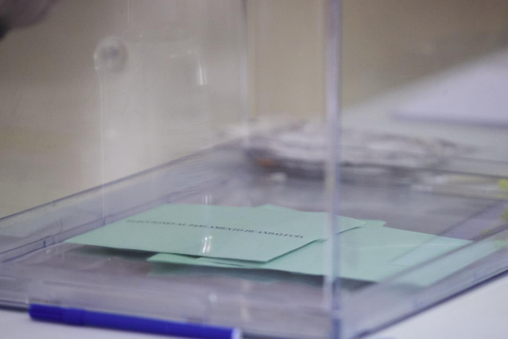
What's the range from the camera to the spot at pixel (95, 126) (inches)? 31 in.
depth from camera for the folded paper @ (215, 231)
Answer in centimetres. 73 cm.
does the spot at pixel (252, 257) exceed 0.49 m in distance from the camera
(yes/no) Yes.
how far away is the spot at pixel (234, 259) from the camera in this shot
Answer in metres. 0.68 m.
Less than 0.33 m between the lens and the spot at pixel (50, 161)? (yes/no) No.
